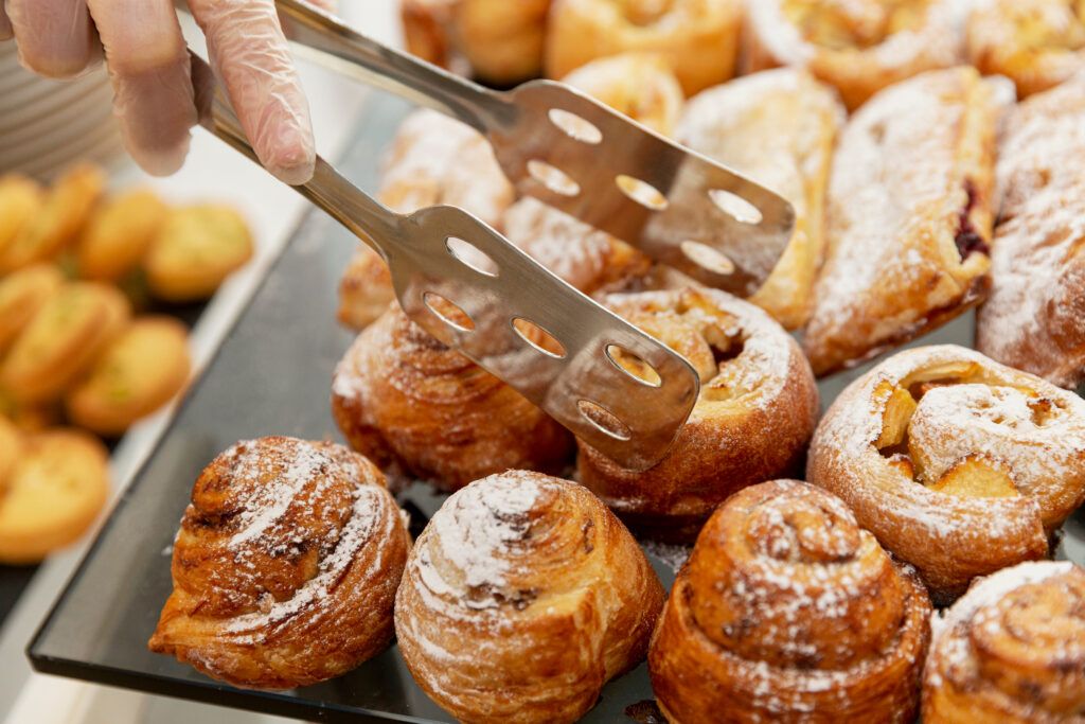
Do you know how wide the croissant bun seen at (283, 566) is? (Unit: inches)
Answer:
That'd be about 2.7 in.
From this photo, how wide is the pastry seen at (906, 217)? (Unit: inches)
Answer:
2.0 in wide.
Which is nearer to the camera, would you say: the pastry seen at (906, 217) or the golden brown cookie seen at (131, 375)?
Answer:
The pastry is closer to the camera.
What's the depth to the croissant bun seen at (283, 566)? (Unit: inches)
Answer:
Looks like 15.6 in.
